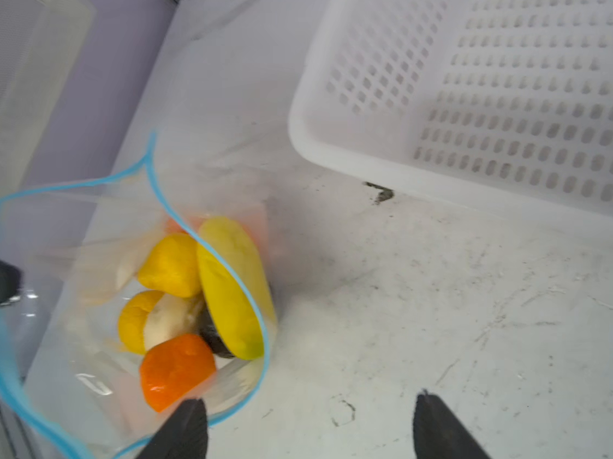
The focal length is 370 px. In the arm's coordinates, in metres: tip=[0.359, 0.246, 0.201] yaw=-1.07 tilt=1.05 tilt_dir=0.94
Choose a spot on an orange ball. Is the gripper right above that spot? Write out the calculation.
Orange ball: at (179, 362)
Going straight down, the gripper lands at: (477, 398)
Error right in the image ≈ -0.192 m
Error up in the image ≈ 0.023 m
Image right, in the arm's axes = (cos(yaw), sin(yaw)) = (cos(-1.07), sin(-1.07)) = (0.480, -0.877)
Image up, in the arm's axes = (-sin(yaw), cos(yaw)) = (0.877, 0.480)
Move = error right × image right + error up × image up = -0.192 × (0.480, -0.877) + 0.023 × (0.877, 0.480) = (-0.072, 0.179) m
New position = tip + move = (0.359, 0.246) + (-0.072, 0.179) = (0.287, 0.425) m
Length of the move = √((-0.072)² + 0.179²) = 0.193 m
Lined up (within 0.02 m)? 0.193 ≥ 0.02, so no
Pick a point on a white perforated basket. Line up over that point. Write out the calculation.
White perforated basket: at (572, 60)
Going straight down, the gripper lands at: (477, 398)
Error right in the image ≈ 0.101 m
Error up in the image ≈ 0.195 m
Image right, in the arm's axes = (cos(yaw), sin(yaw)) = (cos(-1.07), sin(-1.07)) = (0.480, -0.877)
Image up, in the arm's axes = (-sin(yaw), cos(yaw)) = (0.877, 0.480)
Move = error right × image right + error up × image up = 0.101 × (0.480, -0.877) + 0.195 × (0.877, 0.480) = (0.219, 0.005) m
New position = tip + move = (0.359, 0.246) + (0.219, 0.005) = (0.578, 0.251) m
Length of the move = √(0.219² + 0.005²) = 0.219 m
Lined up already (within 0.02 m)? 0.219 ≥ 0.02, so no
